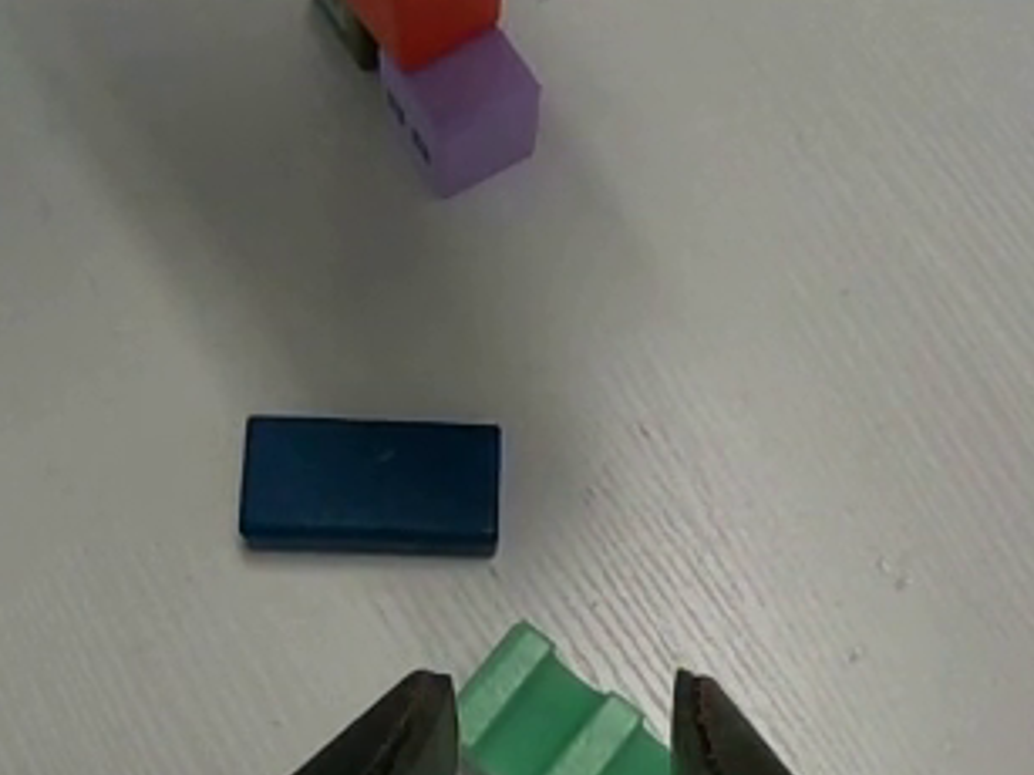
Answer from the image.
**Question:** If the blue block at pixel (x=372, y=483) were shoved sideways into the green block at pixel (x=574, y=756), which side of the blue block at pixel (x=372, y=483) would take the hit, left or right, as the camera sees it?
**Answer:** right

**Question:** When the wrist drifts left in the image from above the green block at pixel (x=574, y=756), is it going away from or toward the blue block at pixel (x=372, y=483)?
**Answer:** toward

